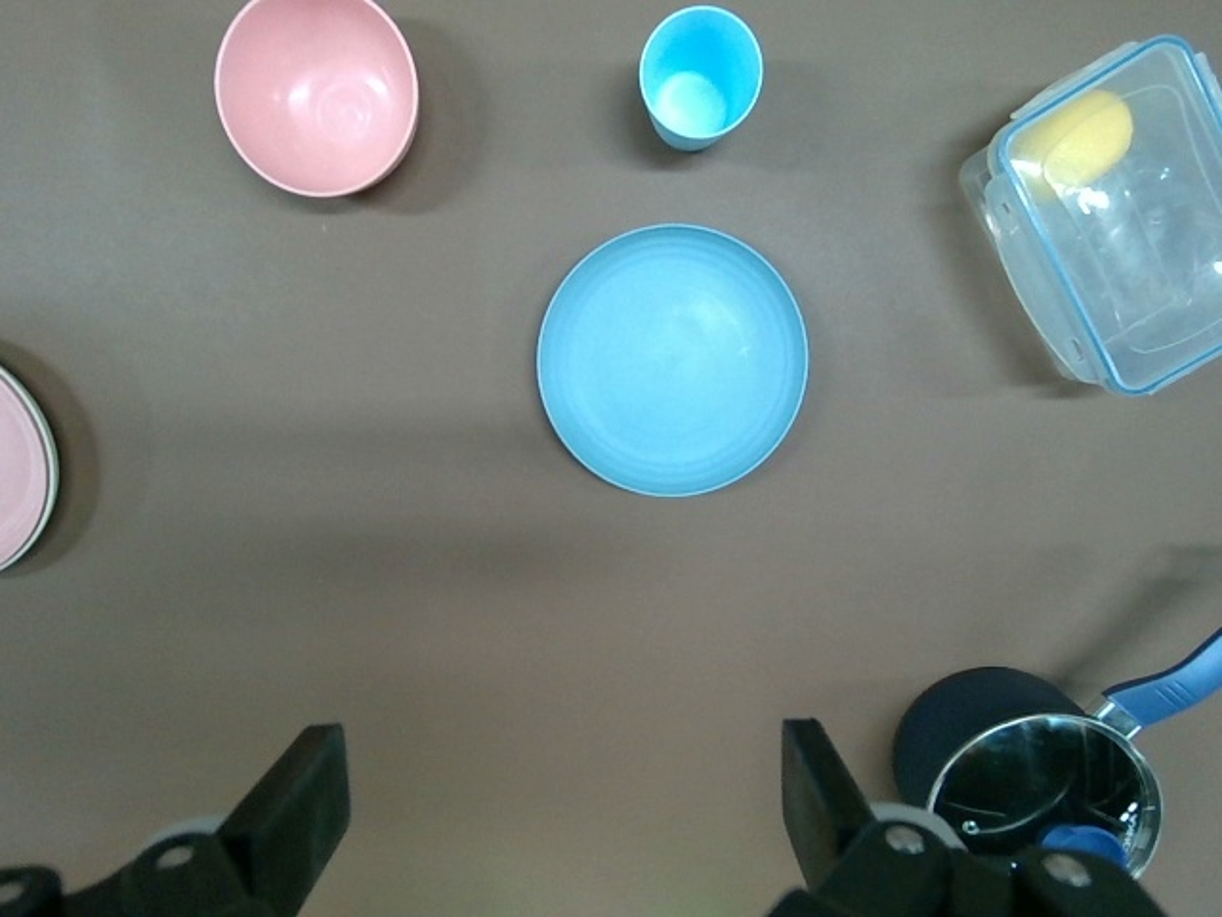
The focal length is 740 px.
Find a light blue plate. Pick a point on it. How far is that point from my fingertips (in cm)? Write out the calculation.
Where the fingertips would meet: at (566, 730), depth ≈ 16.4 cm
Light blue plate: at (673, 360), depth ≈ 55.9 cm
Forward = object depth − fingertip depth = 55.9 − 16.4 = 39.5 cm
Right of the fingertips ≈ 5.4 cm
Down from the fingertips ≈ -13.6 cm
Distance = √(forward² + right² + down²) = √(39.5² + 5.4² + (-13.6)²) = 42.1 cm
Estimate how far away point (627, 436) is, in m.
0.568
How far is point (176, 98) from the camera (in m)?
0.537
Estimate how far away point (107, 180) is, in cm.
54.7
